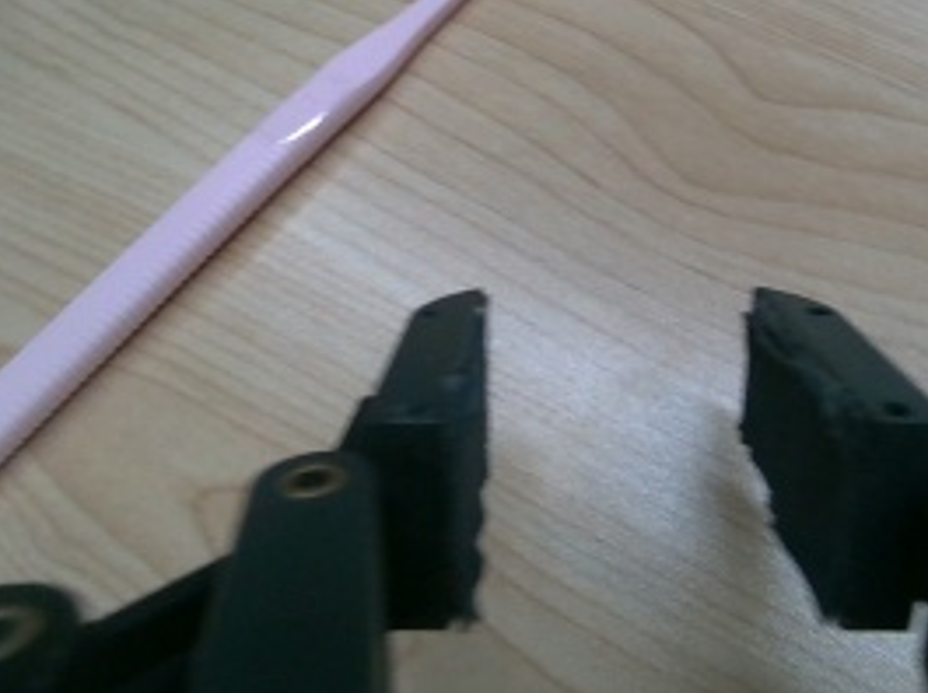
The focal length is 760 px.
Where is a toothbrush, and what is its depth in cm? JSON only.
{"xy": [15, 404], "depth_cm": 13.5}
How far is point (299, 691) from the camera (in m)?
0.047
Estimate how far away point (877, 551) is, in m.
0.073
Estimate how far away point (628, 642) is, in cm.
11.3
